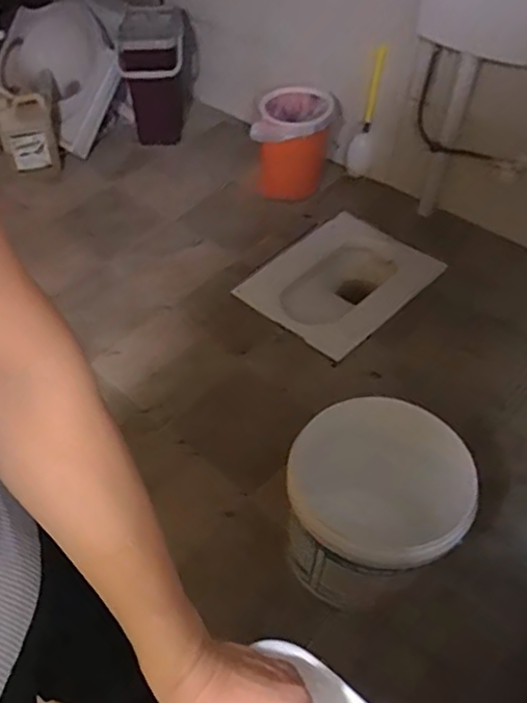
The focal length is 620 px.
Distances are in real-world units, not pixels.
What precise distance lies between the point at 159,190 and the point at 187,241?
0.269m

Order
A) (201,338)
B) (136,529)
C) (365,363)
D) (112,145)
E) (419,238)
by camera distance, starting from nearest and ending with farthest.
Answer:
(136,529), (365,363), (201,338), (419,238), (112,145)

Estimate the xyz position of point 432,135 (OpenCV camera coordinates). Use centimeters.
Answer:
(46.5, -60.1, 191.1)

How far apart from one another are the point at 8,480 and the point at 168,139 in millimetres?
2193

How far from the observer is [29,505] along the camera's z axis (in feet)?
1.127

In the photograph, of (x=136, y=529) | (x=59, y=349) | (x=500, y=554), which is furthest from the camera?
(x=500, y=554)

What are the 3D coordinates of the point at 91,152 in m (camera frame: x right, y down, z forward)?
(-0.629, -0.718, 2.276)

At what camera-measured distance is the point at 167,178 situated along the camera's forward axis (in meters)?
2.292

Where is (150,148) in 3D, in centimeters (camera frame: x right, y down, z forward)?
(-42.7, -74.4, 234.8)

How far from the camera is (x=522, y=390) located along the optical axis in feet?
5.500

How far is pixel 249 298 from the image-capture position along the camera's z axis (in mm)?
1846

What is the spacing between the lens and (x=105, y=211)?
218.3cm

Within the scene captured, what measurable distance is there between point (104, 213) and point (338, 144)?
2.695ft

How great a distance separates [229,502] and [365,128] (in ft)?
4.182

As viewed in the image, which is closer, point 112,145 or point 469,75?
point 469,75

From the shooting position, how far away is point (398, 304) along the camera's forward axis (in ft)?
6.235

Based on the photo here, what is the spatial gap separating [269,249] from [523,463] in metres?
1.010

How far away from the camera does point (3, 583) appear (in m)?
0.349

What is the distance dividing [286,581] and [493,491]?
1.763 feet

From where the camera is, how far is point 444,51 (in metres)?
1.758

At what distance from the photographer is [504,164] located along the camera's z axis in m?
1.789

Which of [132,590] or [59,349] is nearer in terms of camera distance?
[59,349]

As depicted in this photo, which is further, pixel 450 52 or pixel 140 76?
pixel 140 76
